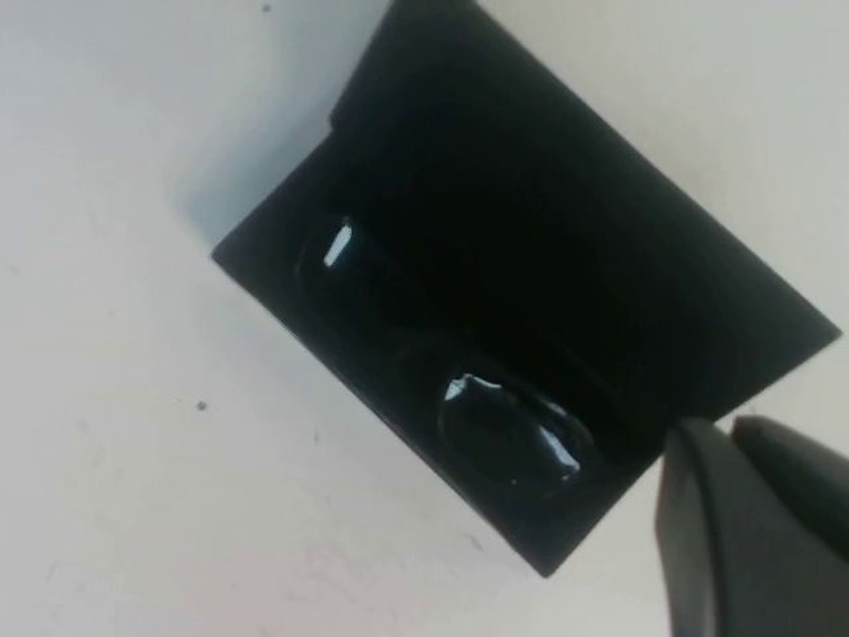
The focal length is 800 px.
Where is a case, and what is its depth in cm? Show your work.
Pixel: (689, 279)
Edges: (387, 423), (634, 149)
Size in pixels = √((634 − 387)² + (423 − 149)²) = 369 px
True size ≈ 12.6 cm
Depth = focal length × true size ÷ size in pixels = 800 × 12.6 ÷ 369 = 27.3 cm
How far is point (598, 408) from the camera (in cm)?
28.0
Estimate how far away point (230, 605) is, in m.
0.315
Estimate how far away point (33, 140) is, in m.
0.338
